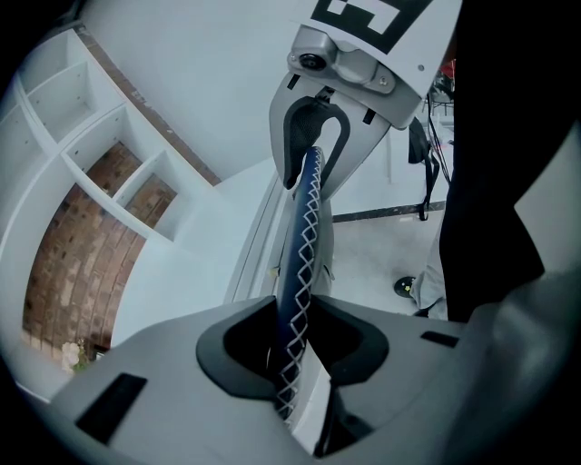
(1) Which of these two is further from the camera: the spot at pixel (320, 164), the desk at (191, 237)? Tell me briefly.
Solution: My answer is the desk at (191, 237).
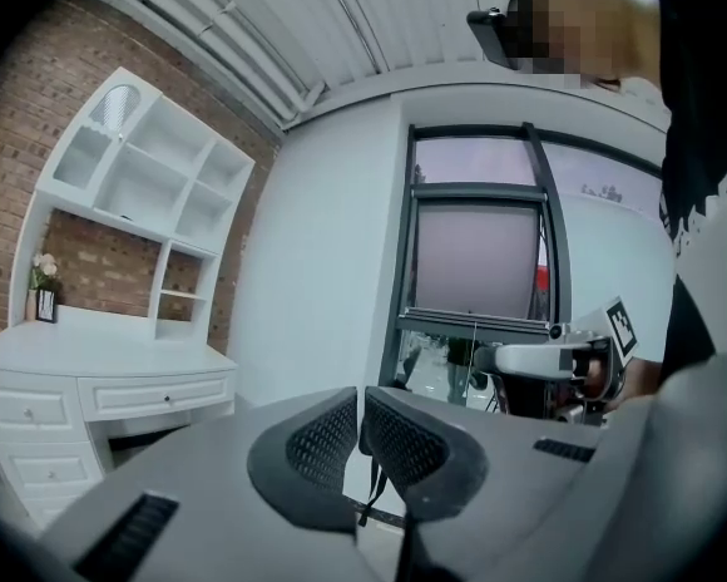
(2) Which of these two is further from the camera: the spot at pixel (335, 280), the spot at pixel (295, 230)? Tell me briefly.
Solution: My answer is the spot at pixel (295, 230).
